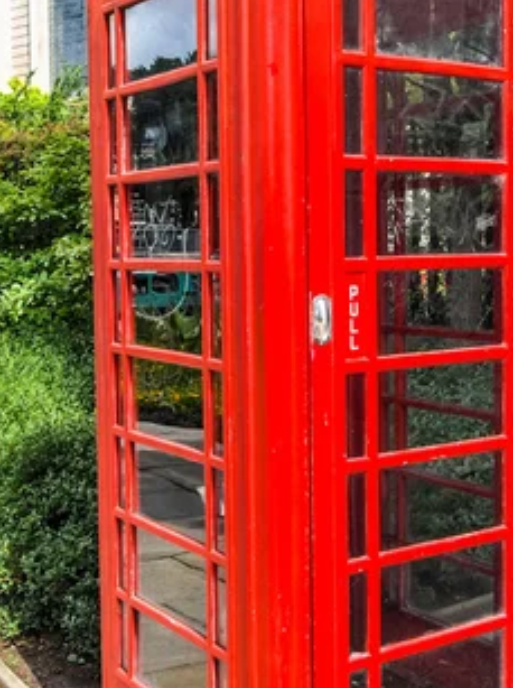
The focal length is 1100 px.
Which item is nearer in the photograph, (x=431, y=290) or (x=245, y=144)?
(x=245, y=144)

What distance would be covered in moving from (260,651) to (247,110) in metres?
1.30

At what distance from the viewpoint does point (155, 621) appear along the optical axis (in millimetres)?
3211

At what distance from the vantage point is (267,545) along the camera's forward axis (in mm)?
2653

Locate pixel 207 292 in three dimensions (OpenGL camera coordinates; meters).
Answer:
(-0.13, 0.13, -2.81)

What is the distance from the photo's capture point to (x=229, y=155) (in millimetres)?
2638

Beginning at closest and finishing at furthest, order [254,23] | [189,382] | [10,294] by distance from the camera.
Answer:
1. [254,23]
2. [189,382]
3. [10,294]

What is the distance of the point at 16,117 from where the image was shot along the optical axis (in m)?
15.5

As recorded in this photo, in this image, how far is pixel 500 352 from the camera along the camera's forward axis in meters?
2.93

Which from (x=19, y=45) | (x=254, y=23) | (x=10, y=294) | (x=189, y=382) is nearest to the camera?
(x=254, y=23)

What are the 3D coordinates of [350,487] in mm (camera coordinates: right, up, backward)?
(242, -367, -2834)

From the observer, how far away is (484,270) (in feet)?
9.64

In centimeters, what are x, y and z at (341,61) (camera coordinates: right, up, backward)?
(20, 67, -260)

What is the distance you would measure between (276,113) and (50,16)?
26.7 metres

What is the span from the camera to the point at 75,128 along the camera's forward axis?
42.6 ft

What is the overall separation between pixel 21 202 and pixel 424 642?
8000 mm

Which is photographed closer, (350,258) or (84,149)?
(350,258)

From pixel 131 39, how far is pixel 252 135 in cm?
71

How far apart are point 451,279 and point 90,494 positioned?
241 centimetres

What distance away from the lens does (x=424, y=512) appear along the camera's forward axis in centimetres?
311

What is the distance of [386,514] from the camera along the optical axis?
3.05 m

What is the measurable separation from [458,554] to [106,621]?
3.66 ft

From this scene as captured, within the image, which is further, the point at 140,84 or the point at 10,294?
the point at 10,294
